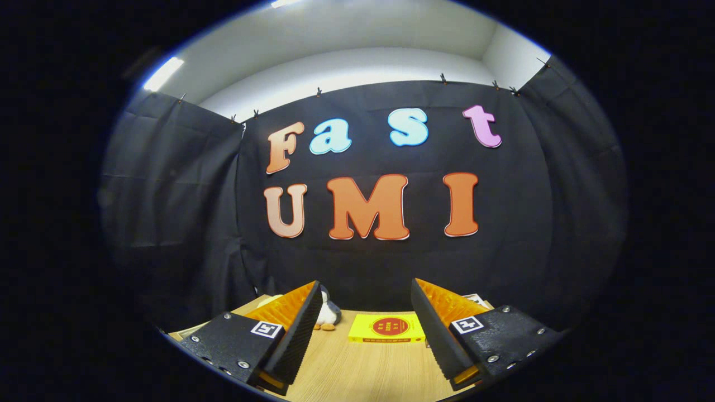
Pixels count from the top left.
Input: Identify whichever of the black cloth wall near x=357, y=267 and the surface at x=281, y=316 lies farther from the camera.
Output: As for the black cloth wall near x=357, y=267 and the surface at x=281, y=316, the farther away is the black cloth wall near x=357, y=267.
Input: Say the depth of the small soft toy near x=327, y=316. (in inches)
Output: The z-distance from the camera to the small soft toy near x=327, y=316 is 21.6in.
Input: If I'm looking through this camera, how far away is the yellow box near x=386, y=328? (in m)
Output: Measured from the camera, the yellow box near x=386, y=328 is 0.495m away.
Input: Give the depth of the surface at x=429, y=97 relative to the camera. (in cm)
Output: In camera coordinates, the surface at x=429, y=97 has a depth of 79.4cm.
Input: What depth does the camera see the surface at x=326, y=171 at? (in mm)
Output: The distance between the lens and the surface at x=326, y=171 is 890mm.
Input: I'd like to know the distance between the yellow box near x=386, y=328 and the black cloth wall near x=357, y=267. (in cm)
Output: The estimated distance from the black cloth wall near x=357, y=267 to the yellow box near x=386, y=328 is 36.3cm.
